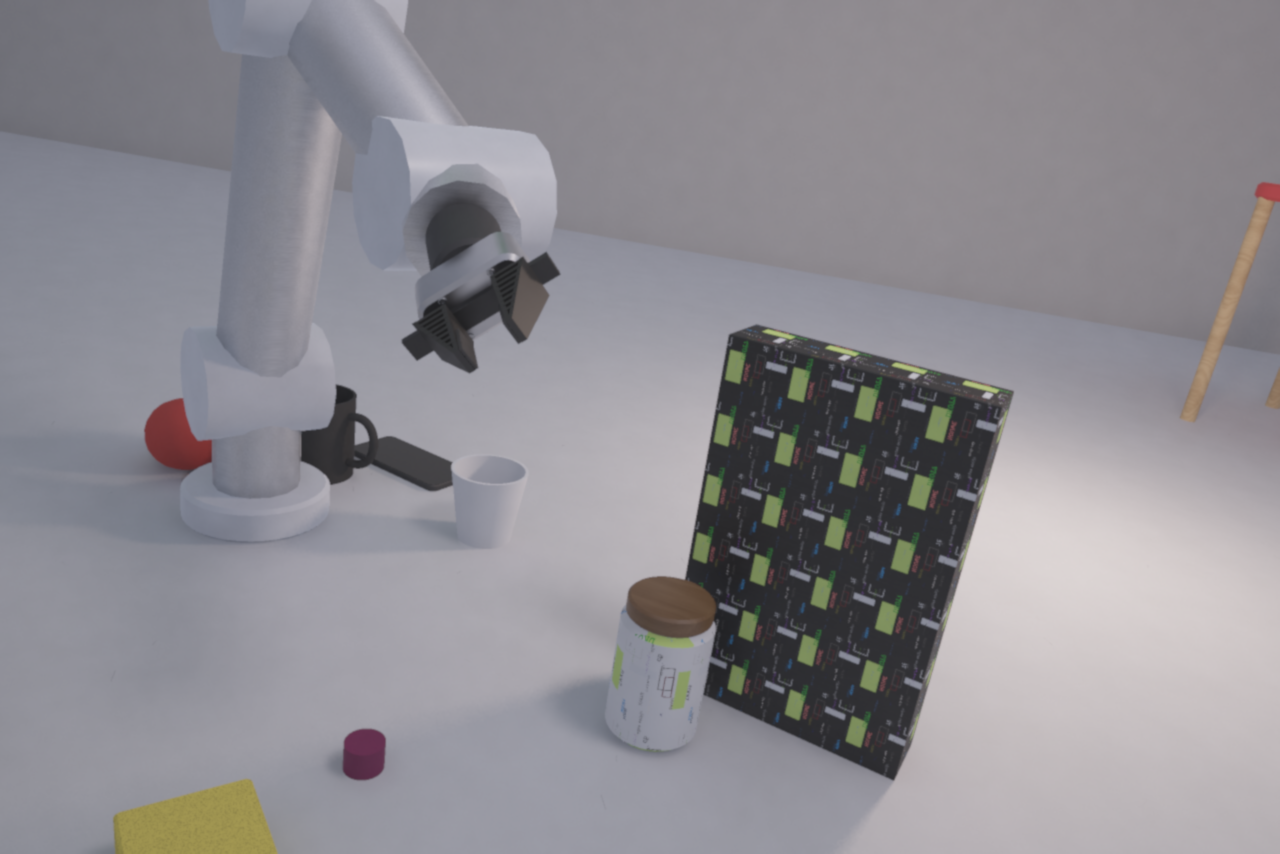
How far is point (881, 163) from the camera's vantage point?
2.777 m

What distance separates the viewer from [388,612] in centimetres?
82.3

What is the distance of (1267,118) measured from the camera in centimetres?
255.6

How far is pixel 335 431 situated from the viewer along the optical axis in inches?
40.31

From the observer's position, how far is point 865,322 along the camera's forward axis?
231.3 centimetres

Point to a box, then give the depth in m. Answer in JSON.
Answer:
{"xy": [837, 535], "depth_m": 0.683}

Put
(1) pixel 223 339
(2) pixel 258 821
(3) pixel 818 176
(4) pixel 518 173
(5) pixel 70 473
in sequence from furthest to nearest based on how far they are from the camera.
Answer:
(3) pixel 818 176 → (5) pixel 70 473 → (1) pixel 223 339 → (4) pixel 518 173 → (2) pixel 258 821

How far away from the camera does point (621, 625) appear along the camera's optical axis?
0.686 meters

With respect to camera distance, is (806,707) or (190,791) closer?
(190,791)

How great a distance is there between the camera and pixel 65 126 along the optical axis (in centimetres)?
323.9

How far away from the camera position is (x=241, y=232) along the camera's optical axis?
0.784 meters

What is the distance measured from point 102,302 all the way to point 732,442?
130.7 centimetres

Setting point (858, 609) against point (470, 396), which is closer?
point (858, 609)

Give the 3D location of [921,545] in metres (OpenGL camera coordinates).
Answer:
(0.196, -0.082, -0.654)

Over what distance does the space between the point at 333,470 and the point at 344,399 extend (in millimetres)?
87

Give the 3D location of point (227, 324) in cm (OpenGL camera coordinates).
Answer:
(-36.7, 9.1, -83.7)

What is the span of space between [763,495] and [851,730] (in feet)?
0.630

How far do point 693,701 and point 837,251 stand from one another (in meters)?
2.377

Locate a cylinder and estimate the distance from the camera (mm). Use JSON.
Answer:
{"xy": [364, 754], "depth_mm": 625}
